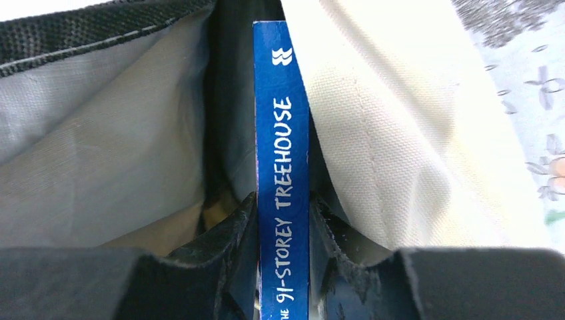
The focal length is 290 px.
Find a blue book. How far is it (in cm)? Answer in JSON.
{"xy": [281, 101], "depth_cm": 11.4}
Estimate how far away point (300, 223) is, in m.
0.12
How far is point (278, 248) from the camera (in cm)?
12.3
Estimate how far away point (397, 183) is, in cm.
11.4
